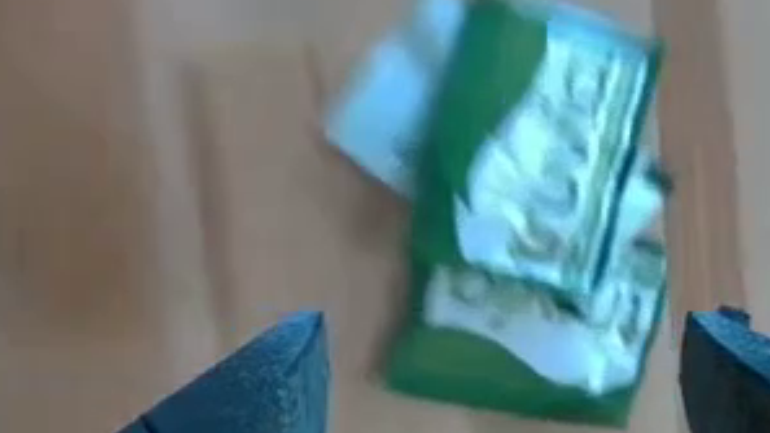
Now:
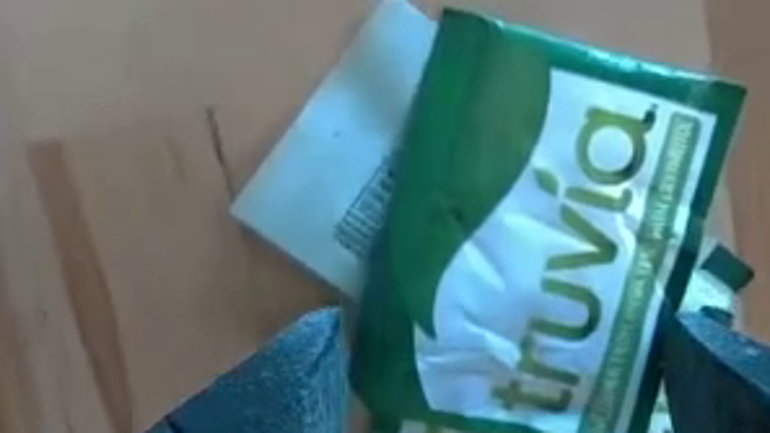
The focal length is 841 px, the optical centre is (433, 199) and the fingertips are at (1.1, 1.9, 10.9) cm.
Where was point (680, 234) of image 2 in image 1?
[626, 142]
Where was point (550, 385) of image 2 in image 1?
[544, 242]
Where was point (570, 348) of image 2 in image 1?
[557, 216]
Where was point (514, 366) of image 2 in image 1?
[521, 229]
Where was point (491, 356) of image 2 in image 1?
[506, 221]
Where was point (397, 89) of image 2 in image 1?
[435, 47]
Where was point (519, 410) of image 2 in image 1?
[522, 260]
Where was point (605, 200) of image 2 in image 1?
[581, 118]
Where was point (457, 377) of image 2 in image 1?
[483, 235]
